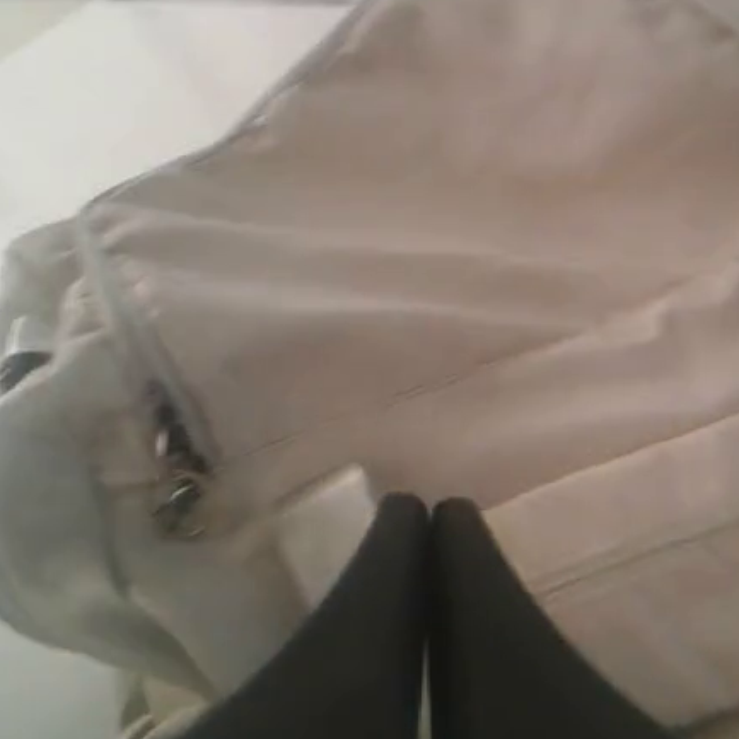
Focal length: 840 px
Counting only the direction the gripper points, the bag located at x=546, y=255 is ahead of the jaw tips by 11.1 inches.
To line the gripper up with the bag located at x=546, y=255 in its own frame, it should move 2.3 inches right and 1.2 inches down.
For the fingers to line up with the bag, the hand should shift 2.3 inches right.
